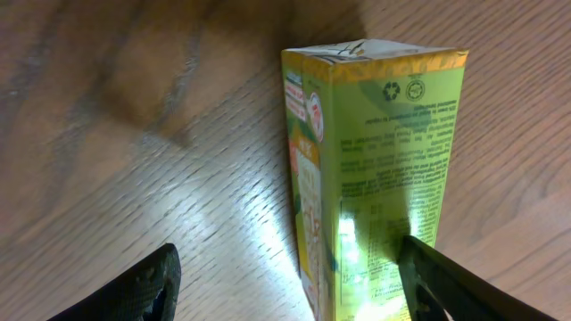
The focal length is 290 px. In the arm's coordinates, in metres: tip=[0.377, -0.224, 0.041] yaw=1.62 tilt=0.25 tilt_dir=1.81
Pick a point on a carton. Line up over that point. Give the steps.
Carton: at (371, 89)
Going straight down, the gripper lands at: (257, 193)
Error right in the image ≈ 0.022 m
Error up in the image ≈ 0.056 m
Image right, in the arm's axes = (cos(yaw), sin(yaw)) = (cos(1.62), sin(1.62)) = (-0.049, 0.999)
Image up, in the arm's axes = (-sin(yaw), cos(yaw)) = (-0.999, -0.049)
Move = error right × image right + error up × image up = 0.022 × (-0.049, 0.999) + 0.056 × (-0.999, -0.049) = (-0.057, 0.019) m
Goal = tip + move = (0.377, -0.224) + (-0.057, 0.019) = (0.320, -0.205) m
Length of the move = √((-0.057)² + 0.019²) = 0.060 m
Lined up before the move (within 0.02 m)? 0.060 ≥ 0.02, so no
